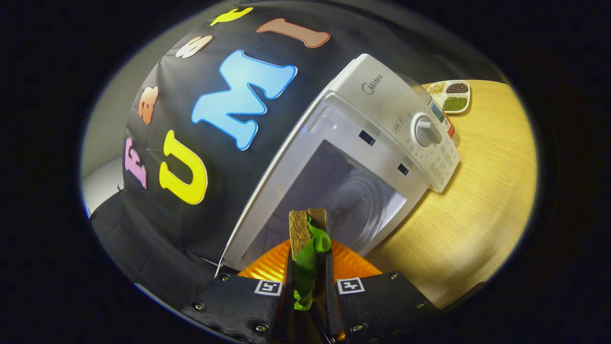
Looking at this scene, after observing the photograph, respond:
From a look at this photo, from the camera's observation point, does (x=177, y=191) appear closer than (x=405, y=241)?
No

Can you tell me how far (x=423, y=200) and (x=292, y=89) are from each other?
1.607 feet

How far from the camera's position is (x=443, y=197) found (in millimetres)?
180

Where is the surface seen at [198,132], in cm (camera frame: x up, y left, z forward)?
(19.8, 41.7, 45.4)

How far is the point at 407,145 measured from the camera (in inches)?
5.48

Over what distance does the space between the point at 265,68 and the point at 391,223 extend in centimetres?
59.3

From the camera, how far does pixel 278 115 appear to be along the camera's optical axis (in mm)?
456

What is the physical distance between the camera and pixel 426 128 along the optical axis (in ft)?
0.398

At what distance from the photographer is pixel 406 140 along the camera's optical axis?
136 millimetres

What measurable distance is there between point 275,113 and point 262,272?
1.603 feet

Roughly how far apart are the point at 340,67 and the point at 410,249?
23.67 inches

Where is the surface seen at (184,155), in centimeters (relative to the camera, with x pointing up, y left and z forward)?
(10.9, 51.5, 48.3)

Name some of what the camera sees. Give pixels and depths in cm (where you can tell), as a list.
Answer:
- glass turntable (358, 200)
- light wooden table (477, 200)
- orange ribbed plate (351, 263): 9.2 cm
- round knob (426, 131): 12.6 cm
- green lettuce leaf (310, 263): 9.9 cm
- sandwich (307, 229): 12.1 cm

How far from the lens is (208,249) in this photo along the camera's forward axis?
25.58 inches

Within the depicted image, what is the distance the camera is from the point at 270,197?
151 millimetres

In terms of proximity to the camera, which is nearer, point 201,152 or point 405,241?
point 405,241

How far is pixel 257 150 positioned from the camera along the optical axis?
501 millimetres

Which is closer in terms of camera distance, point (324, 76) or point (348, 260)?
point (348, 260)
